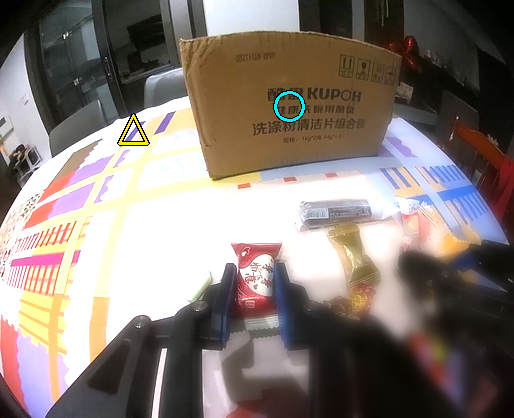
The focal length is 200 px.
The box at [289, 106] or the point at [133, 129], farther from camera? point at [133, 129]
